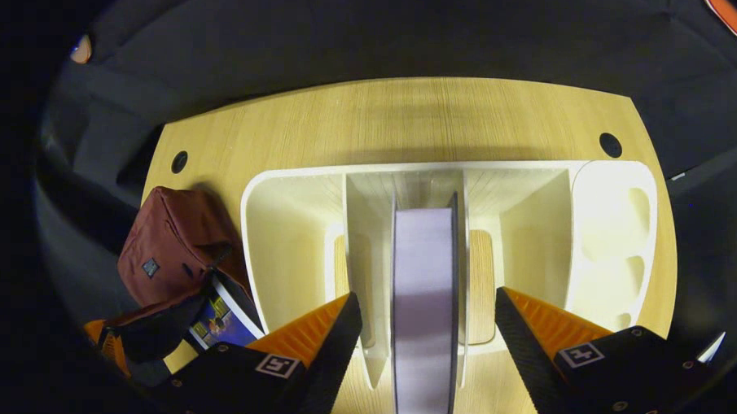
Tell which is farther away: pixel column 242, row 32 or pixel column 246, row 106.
pixel column 246, row 106

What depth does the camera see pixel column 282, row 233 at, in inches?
9.6

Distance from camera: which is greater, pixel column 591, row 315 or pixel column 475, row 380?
pixel column 475, row 380

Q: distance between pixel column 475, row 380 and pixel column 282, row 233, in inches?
13.1

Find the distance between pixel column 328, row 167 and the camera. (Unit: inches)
6.8

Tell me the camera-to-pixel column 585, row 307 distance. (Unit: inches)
5.6

